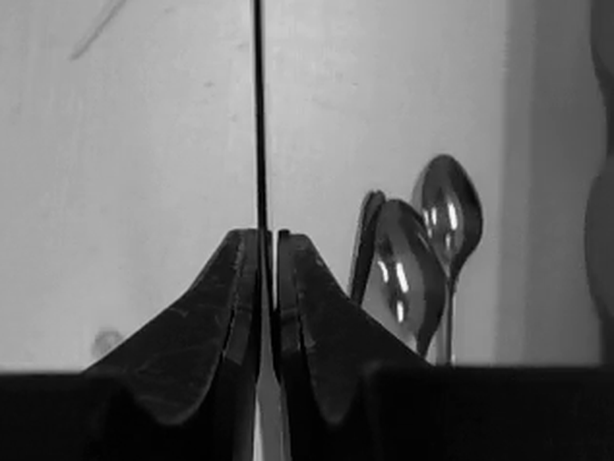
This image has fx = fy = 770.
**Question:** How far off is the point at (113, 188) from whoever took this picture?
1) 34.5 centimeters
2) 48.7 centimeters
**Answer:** 1

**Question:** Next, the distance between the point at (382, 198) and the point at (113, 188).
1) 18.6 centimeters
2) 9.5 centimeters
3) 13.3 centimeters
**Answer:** 3

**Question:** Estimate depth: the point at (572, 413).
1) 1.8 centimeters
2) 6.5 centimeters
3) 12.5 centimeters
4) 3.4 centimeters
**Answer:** 4

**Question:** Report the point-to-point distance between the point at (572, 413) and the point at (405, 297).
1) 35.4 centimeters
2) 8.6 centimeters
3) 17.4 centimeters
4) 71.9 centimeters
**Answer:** 1

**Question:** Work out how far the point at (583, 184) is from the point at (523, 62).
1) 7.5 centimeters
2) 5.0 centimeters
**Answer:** 1

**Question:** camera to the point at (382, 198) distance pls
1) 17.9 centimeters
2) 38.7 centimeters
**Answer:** 2

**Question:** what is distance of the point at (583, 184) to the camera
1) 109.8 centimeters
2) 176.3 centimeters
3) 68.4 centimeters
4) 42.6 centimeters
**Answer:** 4

